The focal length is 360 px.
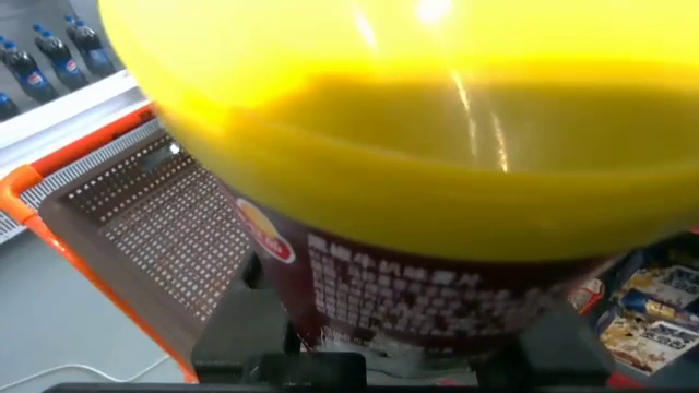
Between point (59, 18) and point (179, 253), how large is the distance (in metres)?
1.516

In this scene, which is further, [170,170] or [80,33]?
[80,33]

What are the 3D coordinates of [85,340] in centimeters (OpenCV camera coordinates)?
(-99.0, 52.1, 131.0)

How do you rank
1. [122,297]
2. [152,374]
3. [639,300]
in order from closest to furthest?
[122,297] → [639,300] → [152,374]

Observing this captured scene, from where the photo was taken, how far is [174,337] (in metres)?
0.386

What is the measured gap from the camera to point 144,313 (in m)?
0.406

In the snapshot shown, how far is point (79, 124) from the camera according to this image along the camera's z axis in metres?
1.468

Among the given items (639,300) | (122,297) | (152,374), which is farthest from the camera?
(152,374)

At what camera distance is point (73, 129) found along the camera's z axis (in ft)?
4.770

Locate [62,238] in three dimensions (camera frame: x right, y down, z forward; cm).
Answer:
(-38.4, 5.0, 46.8)

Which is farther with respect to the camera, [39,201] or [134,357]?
[134,357]

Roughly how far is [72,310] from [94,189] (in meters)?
1.179

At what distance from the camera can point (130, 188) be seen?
579 millimetres

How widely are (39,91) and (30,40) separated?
0.188 meters

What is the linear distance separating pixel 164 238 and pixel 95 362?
3.584 ft

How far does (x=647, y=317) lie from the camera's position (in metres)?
0.585

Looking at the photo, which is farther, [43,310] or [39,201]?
[43,310]

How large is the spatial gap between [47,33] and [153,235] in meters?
1.428

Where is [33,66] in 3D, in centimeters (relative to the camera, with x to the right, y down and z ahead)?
(-125.8, -53.4, 139.1)

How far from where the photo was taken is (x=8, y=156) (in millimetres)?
1347

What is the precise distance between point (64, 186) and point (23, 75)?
4.346ft

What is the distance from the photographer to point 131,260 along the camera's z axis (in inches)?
20.36

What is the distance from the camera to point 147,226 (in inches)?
22.03
